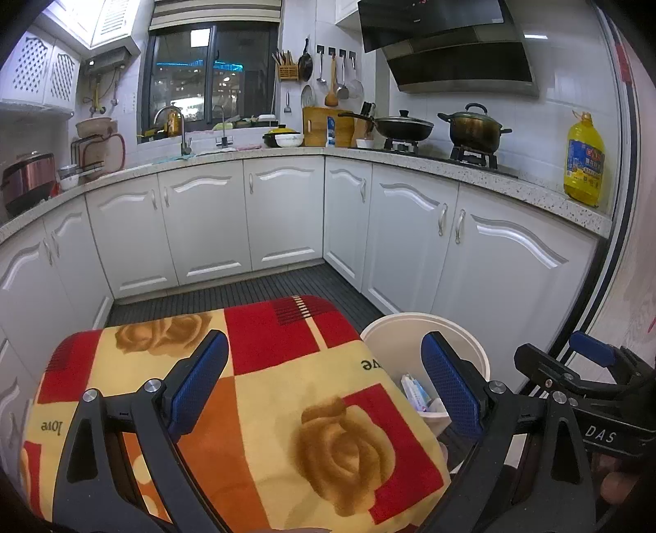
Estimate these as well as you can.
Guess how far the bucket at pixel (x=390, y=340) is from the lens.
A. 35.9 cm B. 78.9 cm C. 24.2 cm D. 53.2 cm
D.

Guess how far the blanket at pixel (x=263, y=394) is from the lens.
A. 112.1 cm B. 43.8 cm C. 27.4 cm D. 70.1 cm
C.

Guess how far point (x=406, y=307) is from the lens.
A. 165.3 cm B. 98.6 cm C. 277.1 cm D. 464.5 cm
B.

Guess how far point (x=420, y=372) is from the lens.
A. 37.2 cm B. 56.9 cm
B.

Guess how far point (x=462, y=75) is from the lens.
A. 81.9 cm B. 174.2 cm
A.

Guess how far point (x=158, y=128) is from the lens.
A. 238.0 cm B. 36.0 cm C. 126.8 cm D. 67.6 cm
C.

